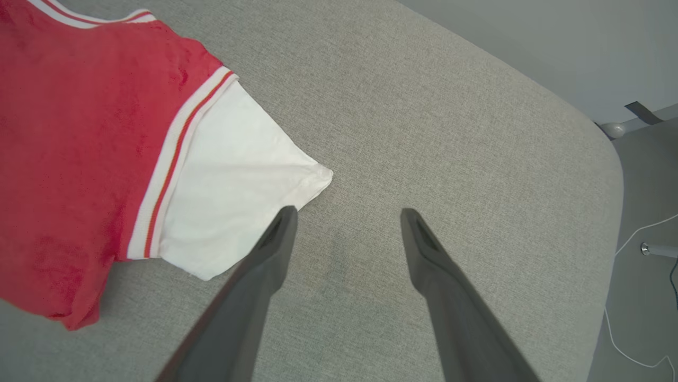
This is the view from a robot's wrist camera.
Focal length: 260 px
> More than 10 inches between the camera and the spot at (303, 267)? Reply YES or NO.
NO
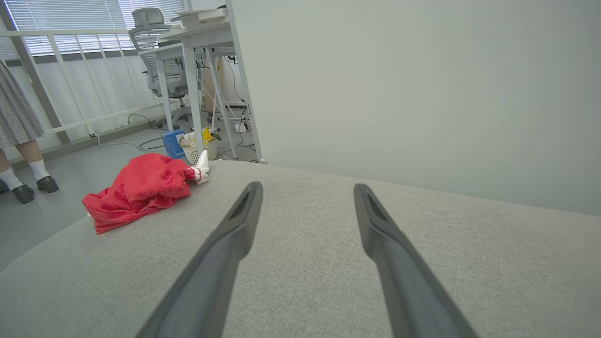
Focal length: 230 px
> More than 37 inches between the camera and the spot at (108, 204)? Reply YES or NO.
NO
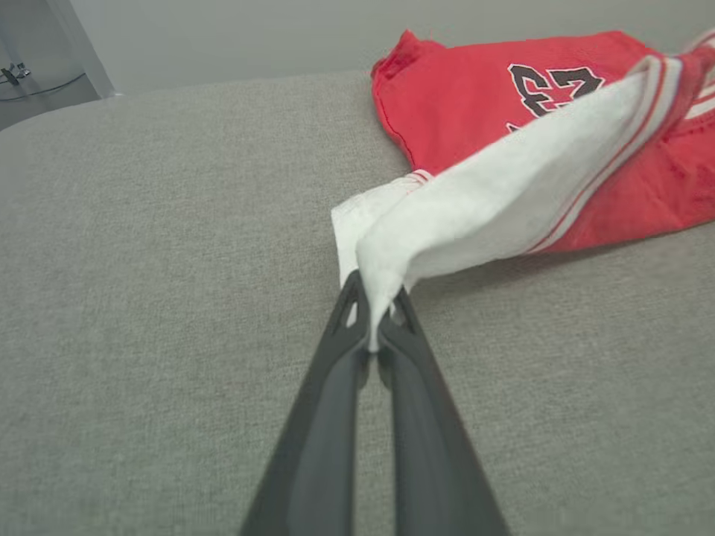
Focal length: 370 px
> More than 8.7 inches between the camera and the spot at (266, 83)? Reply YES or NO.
YES
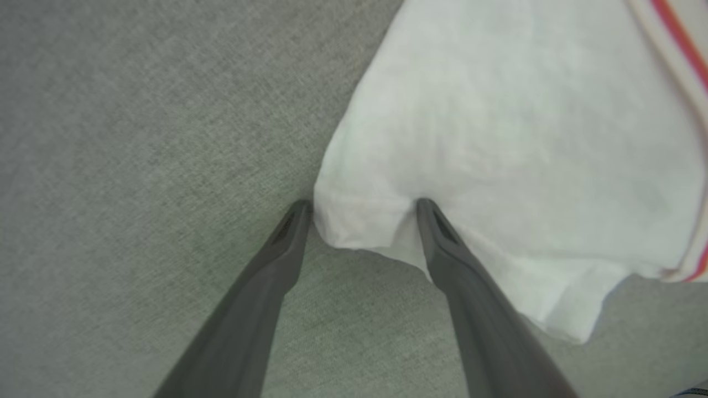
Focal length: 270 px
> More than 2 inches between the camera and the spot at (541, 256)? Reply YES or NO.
YES
